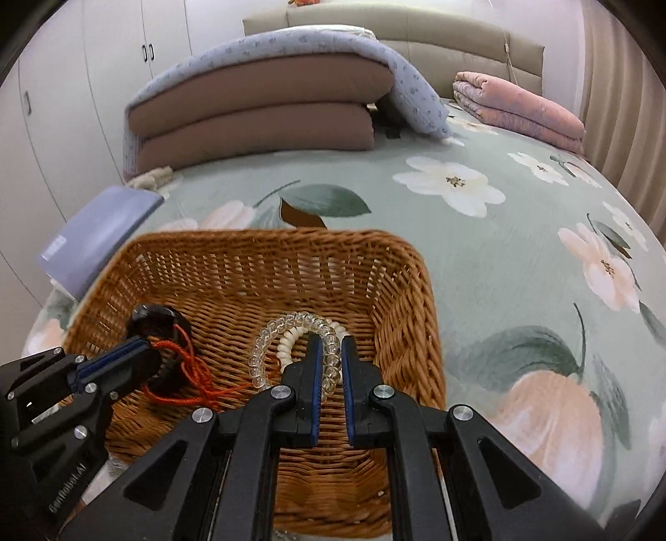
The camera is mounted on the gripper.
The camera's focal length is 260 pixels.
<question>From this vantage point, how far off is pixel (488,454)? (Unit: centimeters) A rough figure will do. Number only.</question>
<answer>5</answer>
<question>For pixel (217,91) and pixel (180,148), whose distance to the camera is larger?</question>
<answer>pixel (180,148)</answer>
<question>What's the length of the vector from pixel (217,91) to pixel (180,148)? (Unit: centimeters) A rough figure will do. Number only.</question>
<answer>16</answer>
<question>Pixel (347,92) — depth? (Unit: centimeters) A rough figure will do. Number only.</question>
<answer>41</answer>
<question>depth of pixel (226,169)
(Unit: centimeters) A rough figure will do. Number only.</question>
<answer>46</answer>
